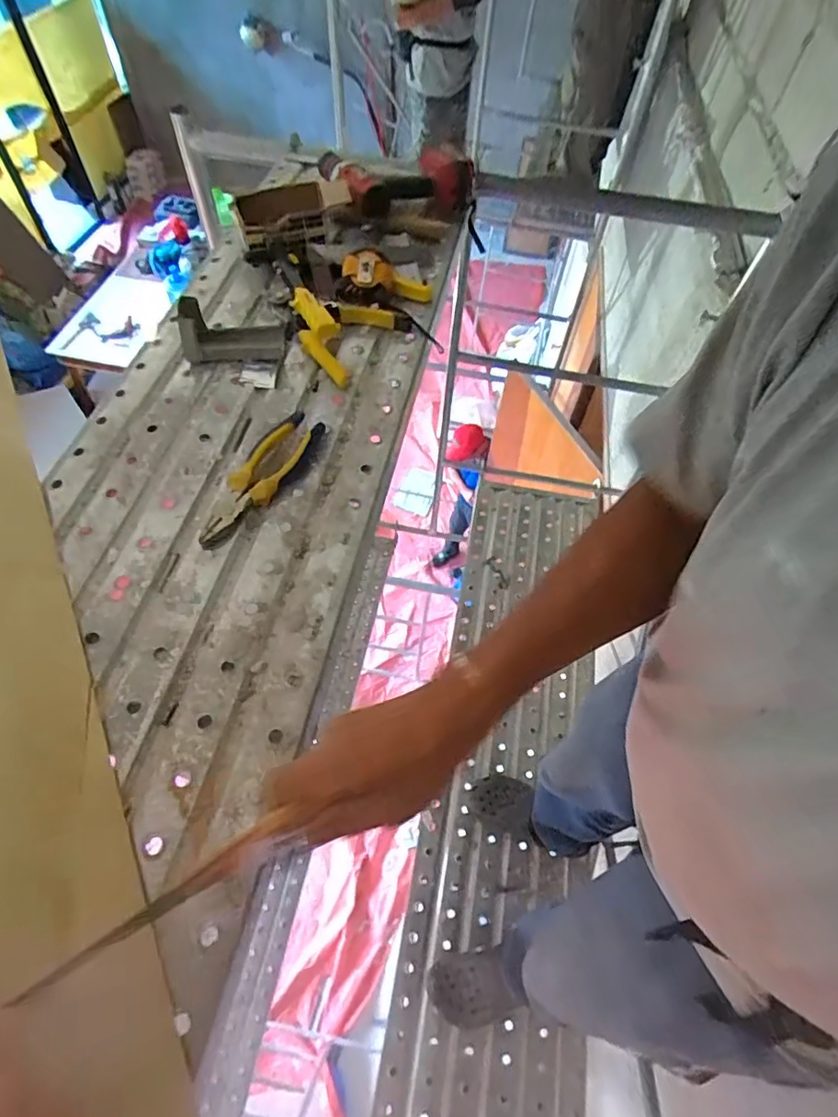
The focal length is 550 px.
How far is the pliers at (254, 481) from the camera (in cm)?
64.5
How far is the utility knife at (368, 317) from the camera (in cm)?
82.0
